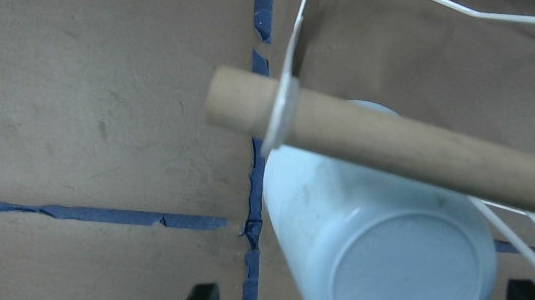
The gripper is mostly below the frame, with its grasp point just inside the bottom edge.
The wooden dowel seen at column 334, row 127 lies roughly 8.4 centimeters from the fingertips.
